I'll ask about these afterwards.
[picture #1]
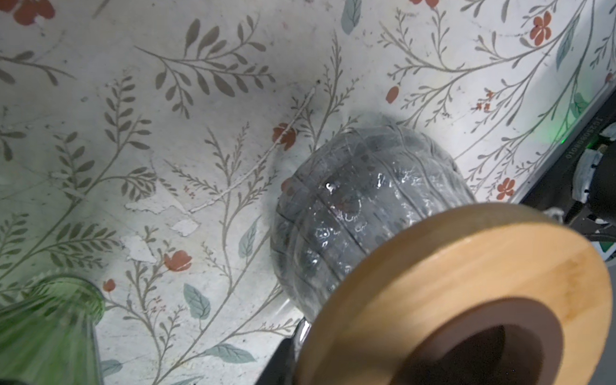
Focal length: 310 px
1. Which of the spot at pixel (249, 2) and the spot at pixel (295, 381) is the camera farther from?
the spot at pixel (249, 2)
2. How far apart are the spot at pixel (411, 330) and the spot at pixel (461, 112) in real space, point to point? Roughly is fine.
143 mm
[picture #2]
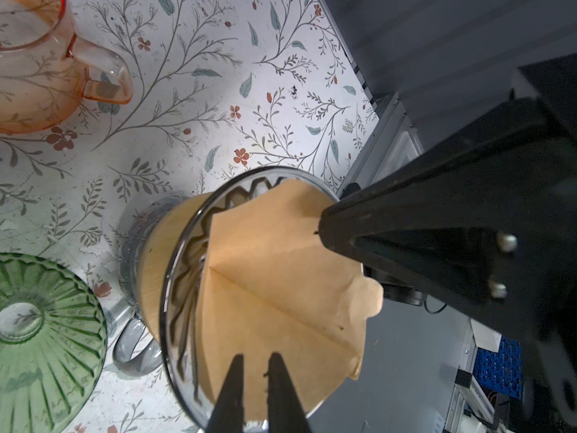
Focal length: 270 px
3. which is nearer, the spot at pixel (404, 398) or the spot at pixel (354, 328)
the spot at pixel (354, 328)
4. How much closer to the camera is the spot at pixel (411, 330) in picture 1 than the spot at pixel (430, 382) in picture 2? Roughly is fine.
488 mm
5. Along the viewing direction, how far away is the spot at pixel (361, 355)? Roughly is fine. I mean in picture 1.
67 mm
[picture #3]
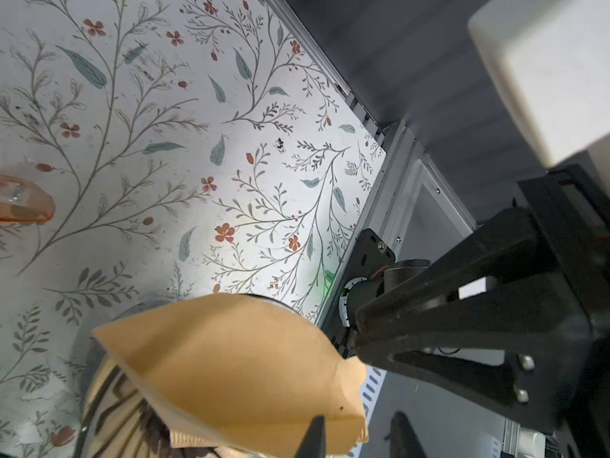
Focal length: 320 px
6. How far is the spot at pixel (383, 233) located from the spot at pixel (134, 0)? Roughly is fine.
353 mm
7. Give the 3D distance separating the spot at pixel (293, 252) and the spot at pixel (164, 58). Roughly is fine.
210 mm
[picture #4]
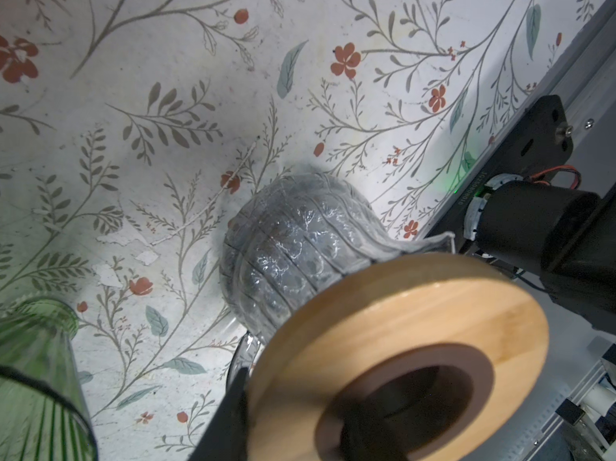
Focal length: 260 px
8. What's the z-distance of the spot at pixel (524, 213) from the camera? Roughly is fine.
203 mm
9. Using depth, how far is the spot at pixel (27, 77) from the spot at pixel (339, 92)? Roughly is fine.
156 mm
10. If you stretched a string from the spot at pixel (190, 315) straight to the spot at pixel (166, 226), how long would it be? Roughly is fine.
60 mm
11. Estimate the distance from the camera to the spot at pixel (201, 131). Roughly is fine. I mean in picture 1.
153 mm
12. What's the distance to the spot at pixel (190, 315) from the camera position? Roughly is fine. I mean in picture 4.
175 mm
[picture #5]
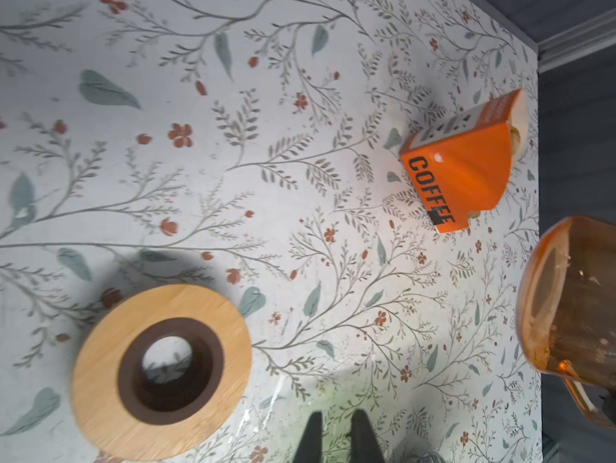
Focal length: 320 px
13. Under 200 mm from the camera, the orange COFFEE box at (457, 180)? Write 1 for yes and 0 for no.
0
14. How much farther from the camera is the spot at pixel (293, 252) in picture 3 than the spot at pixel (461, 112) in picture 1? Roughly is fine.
198 mm
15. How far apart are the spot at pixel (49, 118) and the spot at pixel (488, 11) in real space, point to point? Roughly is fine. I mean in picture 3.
310 mm
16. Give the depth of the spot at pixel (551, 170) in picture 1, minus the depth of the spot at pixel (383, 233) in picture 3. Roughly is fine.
-261 mm
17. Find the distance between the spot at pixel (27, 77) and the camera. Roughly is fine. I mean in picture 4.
112 mm
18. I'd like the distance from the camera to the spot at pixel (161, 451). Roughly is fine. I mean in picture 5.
197 mm
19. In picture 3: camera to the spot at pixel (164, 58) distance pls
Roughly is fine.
333 mm
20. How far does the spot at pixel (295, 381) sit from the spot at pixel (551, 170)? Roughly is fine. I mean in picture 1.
218 mm
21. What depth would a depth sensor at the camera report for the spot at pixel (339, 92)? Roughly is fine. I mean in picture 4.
168 mm
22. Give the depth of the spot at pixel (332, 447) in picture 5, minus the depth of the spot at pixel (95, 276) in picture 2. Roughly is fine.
89 mm
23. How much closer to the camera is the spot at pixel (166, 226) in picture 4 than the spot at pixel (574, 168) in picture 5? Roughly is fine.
418 mm
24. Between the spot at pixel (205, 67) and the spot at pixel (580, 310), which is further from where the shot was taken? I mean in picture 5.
the spot at pixel (205, 67)
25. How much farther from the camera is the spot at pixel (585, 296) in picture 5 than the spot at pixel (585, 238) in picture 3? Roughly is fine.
84 mm
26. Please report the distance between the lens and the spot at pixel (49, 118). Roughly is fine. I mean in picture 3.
277 mm
